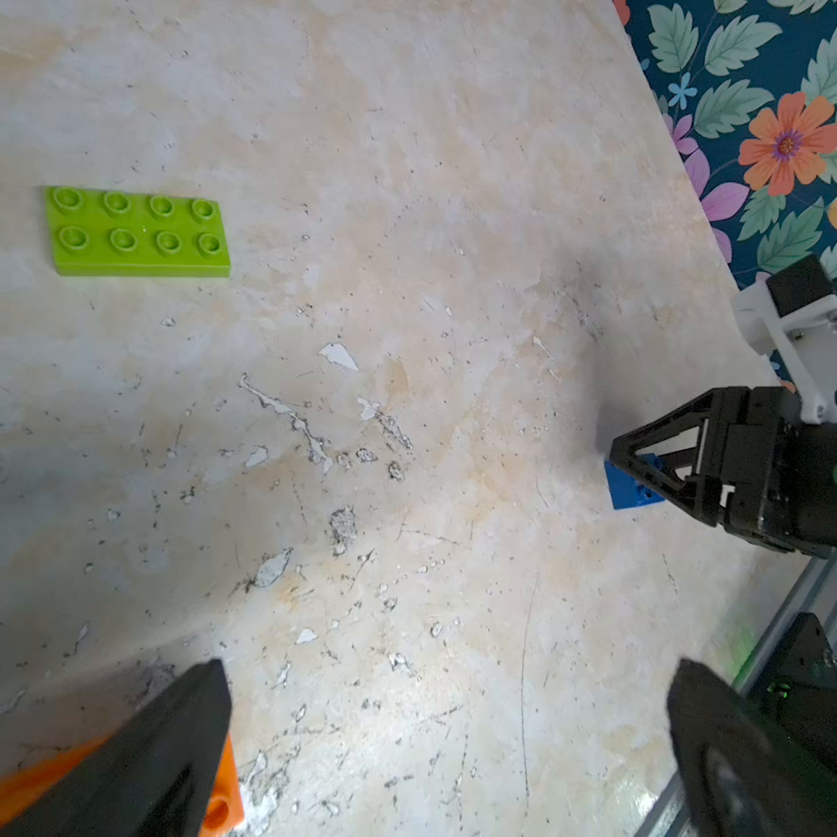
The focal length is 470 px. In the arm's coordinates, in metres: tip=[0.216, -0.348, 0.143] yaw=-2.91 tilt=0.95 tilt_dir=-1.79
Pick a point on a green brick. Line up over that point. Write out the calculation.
Green brick: pixel (118, 234)
Spot straight below the gripper: (296, 644)
Error right in the image: about -0.093 m
Error up in the image: about 0.150 m
Image right, in the arm's axes = (cos(yaw), sin(yaw)) = (cos(-2.91), sin(-2.91)) = (-0.973, -0.230)
Image up, in the arm's axes = (-sin(yaw), cos(yaw)) = (0.230, -0.973)
Move = error right * image right + error up * image up = -0.093 * (-0.973, -0.230) + 0.150 * (0.230, -0.973) = (0.125, -0.125) m
Target = tip + move = (0.216, -0.348) + (0.125, -0.125) = (0.341, -0.473) m
Distance to move = sqrt(0.125^2 + (-0.125)^2) = 0.177 m
Lined up before moving (within 0.02 m)? 0.177 >= 0.02, so no
